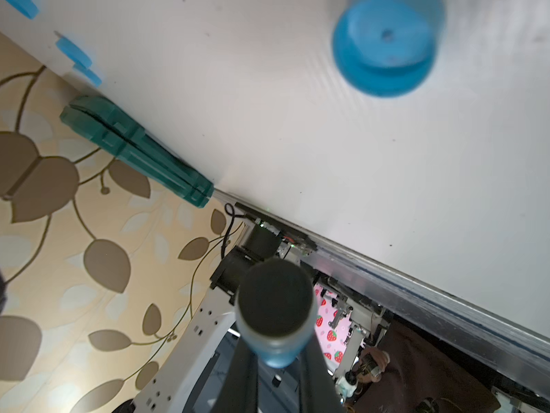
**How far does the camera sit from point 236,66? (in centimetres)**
approx. 9.1 centimetres

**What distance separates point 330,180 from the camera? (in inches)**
approx. 5.3 inches

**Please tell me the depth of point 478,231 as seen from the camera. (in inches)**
approx. 4.1 inches

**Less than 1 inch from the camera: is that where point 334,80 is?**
no

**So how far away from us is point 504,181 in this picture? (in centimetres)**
approx. 7.3 centimetres

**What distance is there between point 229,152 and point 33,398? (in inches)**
approx. 26.1 inches

